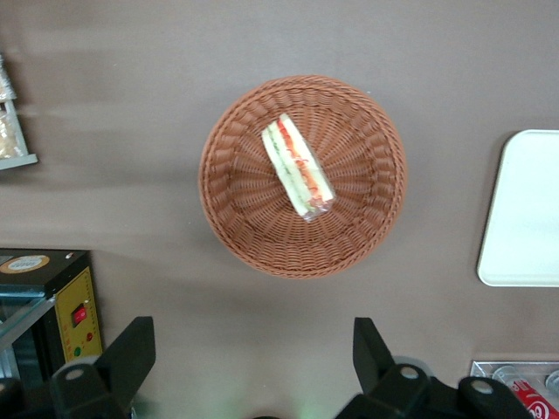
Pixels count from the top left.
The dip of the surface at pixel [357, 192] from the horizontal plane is 5°.
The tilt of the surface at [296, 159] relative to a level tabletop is 48°.
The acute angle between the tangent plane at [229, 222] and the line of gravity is 29°.
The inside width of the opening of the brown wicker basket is 273 mm.
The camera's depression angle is 73°.
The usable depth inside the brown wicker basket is 48 mm.
